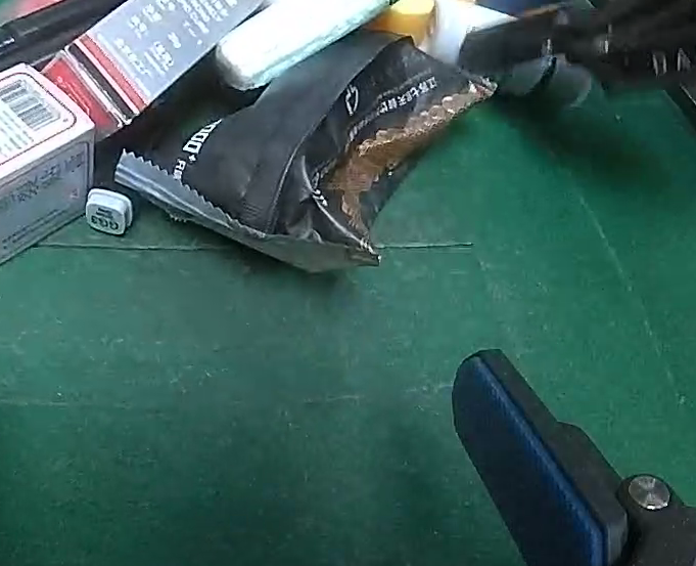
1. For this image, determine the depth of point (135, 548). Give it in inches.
5.1 inches
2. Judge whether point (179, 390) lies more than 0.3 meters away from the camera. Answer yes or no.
no
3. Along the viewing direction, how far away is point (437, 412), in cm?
17.5 centimeters
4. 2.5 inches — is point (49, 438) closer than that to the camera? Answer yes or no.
no
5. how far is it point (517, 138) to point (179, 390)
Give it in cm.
17.5 centimeters
